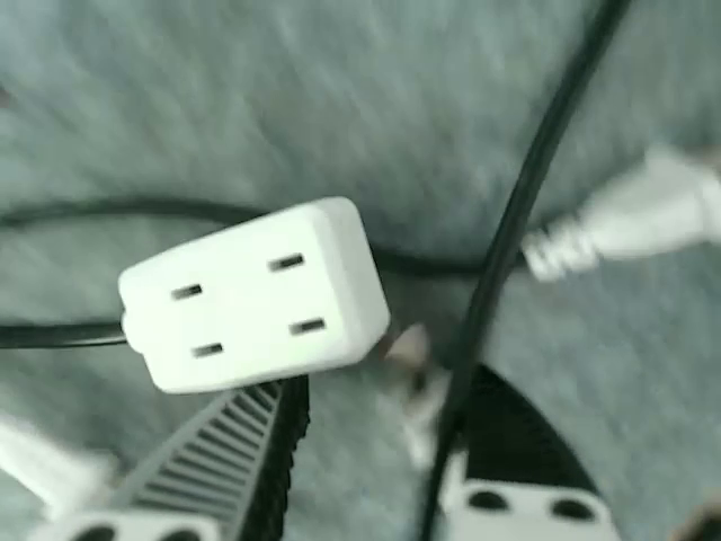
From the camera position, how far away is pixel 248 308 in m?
0.088

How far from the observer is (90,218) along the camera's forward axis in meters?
0.103

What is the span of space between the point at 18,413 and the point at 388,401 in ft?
0.275

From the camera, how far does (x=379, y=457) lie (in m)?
0.121

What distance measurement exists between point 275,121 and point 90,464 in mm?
84

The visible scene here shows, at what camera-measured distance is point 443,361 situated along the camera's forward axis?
0.117m

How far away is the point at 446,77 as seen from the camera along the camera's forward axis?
9.8 centimetres

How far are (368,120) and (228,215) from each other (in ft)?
0.112

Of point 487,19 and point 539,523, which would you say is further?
point 487,19

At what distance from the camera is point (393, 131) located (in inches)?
3.98

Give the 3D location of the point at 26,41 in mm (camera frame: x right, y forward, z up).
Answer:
(-60, 95, 41)

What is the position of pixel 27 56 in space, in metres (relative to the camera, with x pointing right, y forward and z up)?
(-0.060, 0.096, 0.039)

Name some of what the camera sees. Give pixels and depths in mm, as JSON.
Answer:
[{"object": "double socket", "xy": [254, 295], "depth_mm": 87}]

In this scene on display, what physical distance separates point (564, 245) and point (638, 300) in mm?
23

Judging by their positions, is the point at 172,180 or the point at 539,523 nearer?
the point at 539,523

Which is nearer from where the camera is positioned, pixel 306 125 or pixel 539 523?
pixel 539 523

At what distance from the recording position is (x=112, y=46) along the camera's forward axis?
0.312ft

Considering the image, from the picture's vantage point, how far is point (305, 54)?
0.096m
